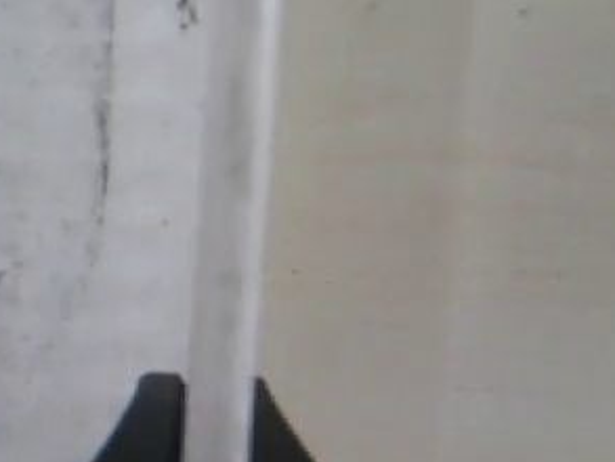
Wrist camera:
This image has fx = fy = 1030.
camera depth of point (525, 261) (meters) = 0.166
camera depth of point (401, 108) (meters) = 0.161
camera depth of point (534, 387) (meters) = 0.170
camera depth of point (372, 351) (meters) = 0.168
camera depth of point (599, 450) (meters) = 0.172
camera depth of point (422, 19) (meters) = 0.159
